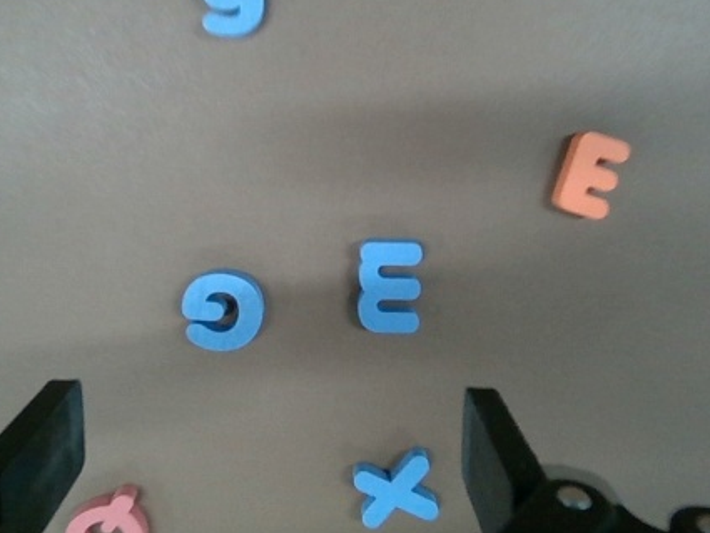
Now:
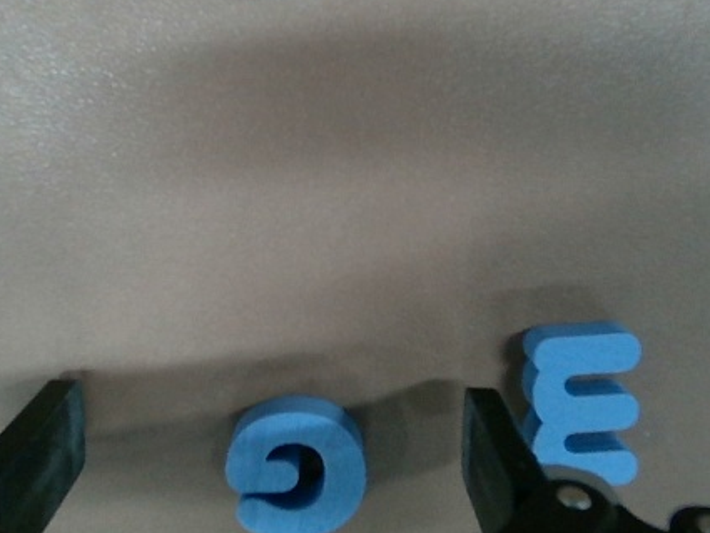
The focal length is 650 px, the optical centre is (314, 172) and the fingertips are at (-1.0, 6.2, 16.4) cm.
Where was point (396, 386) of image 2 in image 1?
[284, 266]
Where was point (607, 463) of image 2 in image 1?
[401, 320]
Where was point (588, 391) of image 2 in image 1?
[391, 276]
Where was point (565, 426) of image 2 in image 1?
[377, 295]
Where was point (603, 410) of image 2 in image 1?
[400, 287]
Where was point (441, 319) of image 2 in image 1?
[311, 232]
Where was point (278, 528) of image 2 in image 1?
[209, 342]
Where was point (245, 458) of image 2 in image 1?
[193, 298]
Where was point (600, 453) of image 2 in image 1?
[398, 313]
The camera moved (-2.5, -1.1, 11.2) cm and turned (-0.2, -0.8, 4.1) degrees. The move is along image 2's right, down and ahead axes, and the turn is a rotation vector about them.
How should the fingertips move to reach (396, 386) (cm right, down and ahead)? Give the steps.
Same point in image 1: (284, 266)
Lens distortion: small
Corrected for the turn = (284, 266) rotated by (0.2, 0.8, -4.1) degrees = (300, 265)
Shift in y = 265 - 386 = -121 px
Pixels from centre = 265 - 172 = 93 px
Depth = (focal length * move down - pixels from centre * move ahead) / shift = (650 * (-1.1) - 93 * 11.2) / (-121) = (-715 - 1041.6) / (-121) = -1756.6 / (-121) = 14.5 cm
Right of the camera = (x - centre x) * depth / focal length = (396 - 314) * 14.5 / 650 = 1.8 cm
Down from the camera = (y - centre y) * depth / focal length = (386 - 172) * 14.5 / 650 = 4.8 cm
Offset = (right, down, depth) - fingertips = (1.8, 4.8, 14.5) - (-1.0, 6.2, 16.4) = (2.8, -1.4, -1.9) cm
Would the fingertips close on that exact spot? maybe
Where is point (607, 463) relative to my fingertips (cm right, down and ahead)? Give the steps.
Same point in image 1: (401, 320)
Lens distortion: small
Corrected for the turn = (401, 320) rotated by (0.2, 0.8, -4.1) degrees = (420, 311)
Shift in x = 420 - 607 = -187 px
Pixels from centre = 420 - 314 = 106 px
Depth = (focal length * move right - pixels from centre * move ahead) / shift = (650 * (-2.5) - 106 * 11.2) / (-187) = (-1625 - 1187.2) / (-187) = -2812.2 / (-187) = 15.0 cm
Right of the camera = (x - centre x) * depth / focal length = (607 - 314) * 15.0 / 650 = 6.8 cm
Down from the camera = (y - centre y) * depth / focal length = (463 - 172) * 15.0 / 650 = 6.7 cm
Offset = (right, down, depth) - fingertips = (6.8, 6.7, 15.0) - (-1.0, 6.2, 16.4) = (7.8, 0.5, -1.4) cm
Would the fingertips close on that exact spot? no
